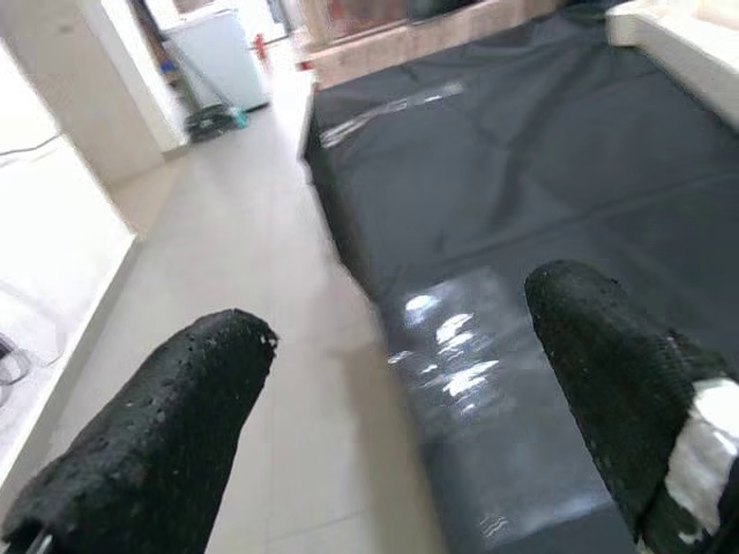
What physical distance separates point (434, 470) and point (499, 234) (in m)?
0.178

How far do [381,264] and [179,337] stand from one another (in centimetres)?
26.2

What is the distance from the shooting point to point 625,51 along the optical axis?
1.746 feet

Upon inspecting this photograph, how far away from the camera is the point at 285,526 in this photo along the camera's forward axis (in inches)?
35.57

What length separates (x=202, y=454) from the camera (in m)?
0.072

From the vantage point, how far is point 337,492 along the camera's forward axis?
93.5cm

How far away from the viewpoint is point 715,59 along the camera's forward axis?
370mm

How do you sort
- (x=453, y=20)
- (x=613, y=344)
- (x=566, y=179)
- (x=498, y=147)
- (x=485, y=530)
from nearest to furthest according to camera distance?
(x=613, y=344) → (x=485, y=530) → (x=566, y=179) → (x=498, y=147) → (x=453, y=20)

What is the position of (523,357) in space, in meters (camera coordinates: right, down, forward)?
(0.076, 0.039, 0.243)

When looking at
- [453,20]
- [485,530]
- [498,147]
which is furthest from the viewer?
[453,20]

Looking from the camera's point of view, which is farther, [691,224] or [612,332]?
[691,224]

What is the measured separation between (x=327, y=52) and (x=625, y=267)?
933 mm

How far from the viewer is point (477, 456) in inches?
8.26

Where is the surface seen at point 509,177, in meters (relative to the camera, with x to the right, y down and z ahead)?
(0.110, -0.086, 0.384)

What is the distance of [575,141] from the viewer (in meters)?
0.400

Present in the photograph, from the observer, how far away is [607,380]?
0.236 feet

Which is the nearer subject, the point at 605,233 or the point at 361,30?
the point at 605,233

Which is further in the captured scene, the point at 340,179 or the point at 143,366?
the point at 340,179

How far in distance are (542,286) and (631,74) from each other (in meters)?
0.495

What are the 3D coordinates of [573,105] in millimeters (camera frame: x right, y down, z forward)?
(194, -173, 458)

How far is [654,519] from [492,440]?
0.504 feet

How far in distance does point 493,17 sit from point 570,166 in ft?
2.674

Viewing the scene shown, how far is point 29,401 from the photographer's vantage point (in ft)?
3.981
